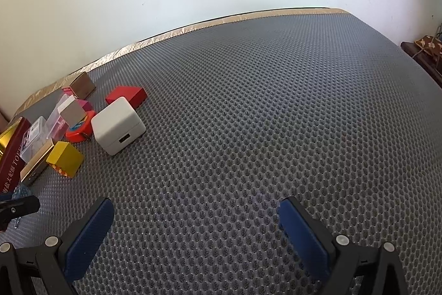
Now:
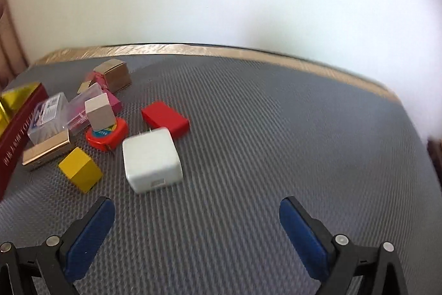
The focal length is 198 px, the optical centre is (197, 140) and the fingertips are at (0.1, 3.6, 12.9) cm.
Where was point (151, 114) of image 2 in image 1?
[113, 96]
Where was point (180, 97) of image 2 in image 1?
[136, 79]
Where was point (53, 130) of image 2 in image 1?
[40, 144]
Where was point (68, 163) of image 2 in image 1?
[53, 154]
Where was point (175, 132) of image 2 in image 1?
[133, 99]
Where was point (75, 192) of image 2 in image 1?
[65, 180]
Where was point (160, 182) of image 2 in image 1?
[127, 137]
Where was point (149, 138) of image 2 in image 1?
[111, 108]
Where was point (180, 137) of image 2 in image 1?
[140, 104]
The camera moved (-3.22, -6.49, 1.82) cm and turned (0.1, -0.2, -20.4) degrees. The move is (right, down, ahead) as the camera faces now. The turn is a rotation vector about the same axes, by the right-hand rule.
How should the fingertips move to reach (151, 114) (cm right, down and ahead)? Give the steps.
Match in image 1: (113, 96)
Lens distortion: too large to triangulate
Estimated depth ≈ 23.4 cm
Right of the camera ≈ -5.6 cm
Down from the camera ≈ -3.3 cm
From the fingertips = (right, down, depth) − fingertips = (-5.6, -3.3, 23.4) − (0.1, 3.6, 12.9) = (-5.7, -6.9, 10.5) cm
If I closed now, would that point be between the fingertips? no
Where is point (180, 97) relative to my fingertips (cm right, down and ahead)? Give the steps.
Match in image 1: (136, 79)
Lens distortion: too large to triangulate
Estimated depth ≈ 28.1 cm
Right of the camera ≈ -2.5 cm
Down from the camera ≈ -6.3 cm
From the fingertips = (right, down, depth) − fingertips = (-2.5, -6.3, 28.1) − (0.1, 3.6, 12.9) = (-2.6, -9.9, 15.2) cm
If I closed now, would that point be between the fingertips? no
